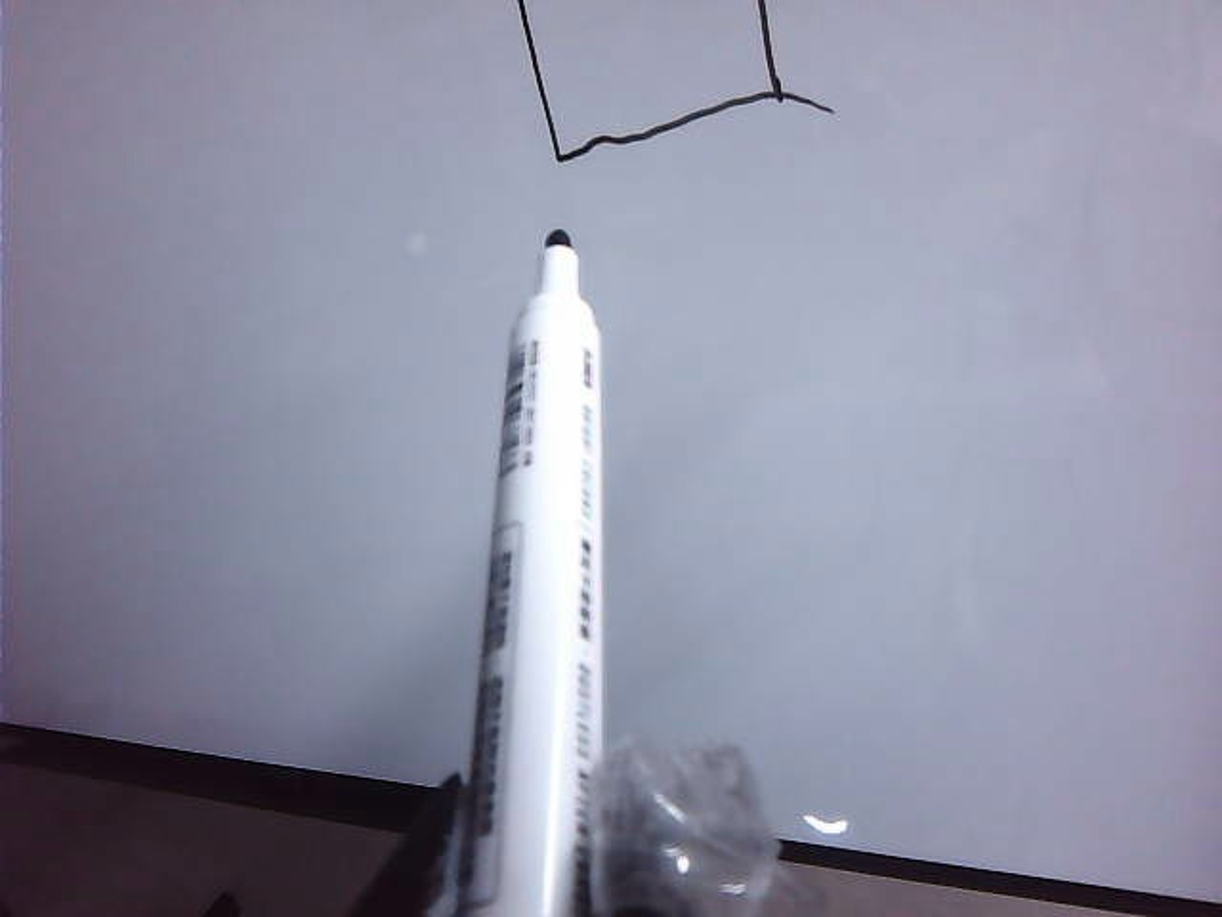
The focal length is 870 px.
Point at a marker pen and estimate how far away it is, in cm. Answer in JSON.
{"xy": [537, 746], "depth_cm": 9.2}
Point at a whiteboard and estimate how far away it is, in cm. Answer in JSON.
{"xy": [913, 319], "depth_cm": 35.5}
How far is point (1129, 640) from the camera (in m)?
0.389
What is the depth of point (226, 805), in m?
0.637
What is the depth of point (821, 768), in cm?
48.3
